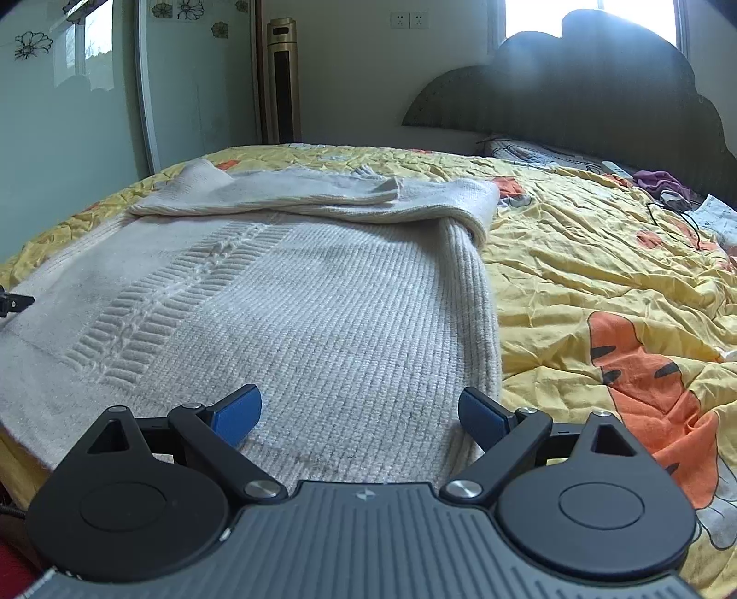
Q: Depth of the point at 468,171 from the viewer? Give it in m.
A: ~0.628 meters
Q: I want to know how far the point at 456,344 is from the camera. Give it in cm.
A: ~19.7 centimeters
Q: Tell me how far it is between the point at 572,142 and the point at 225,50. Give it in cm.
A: ~168.5 centimeters
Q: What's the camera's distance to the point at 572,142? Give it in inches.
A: ~50.5 inches
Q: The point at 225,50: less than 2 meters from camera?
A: Yes
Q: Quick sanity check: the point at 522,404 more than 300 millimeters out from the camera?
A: No
